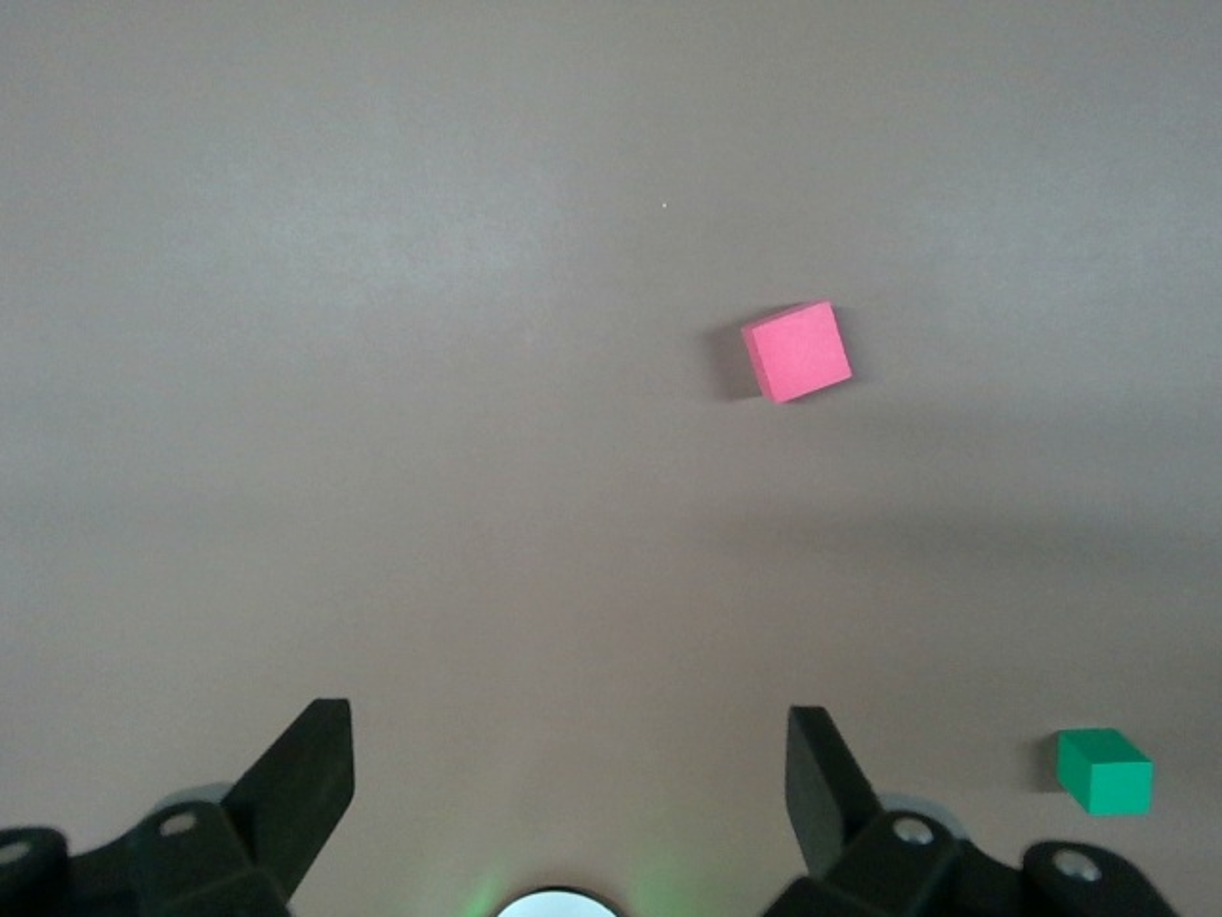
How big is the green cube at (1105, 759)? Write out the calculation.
True span: about 6.9 cm
Endpoints: (1105, 730), (1105, 814)
Span in the image = 814 - 730 = 84 px
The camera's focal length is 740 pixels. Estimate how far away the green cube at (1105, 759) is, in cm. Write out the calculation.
Distance = focal length * true span / span in the image = 740 * 6.9 / 84 = 60.8 cm
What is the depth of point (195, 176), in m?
0.59
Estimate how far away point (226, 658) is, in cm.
67.8
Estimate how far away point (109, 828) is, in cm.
72.1
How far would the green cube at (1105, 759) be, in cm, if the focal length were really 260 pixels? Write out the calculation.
Distance = focal length * true span / span in the image = 260 * 6.9 / 84 = 21.4 cm
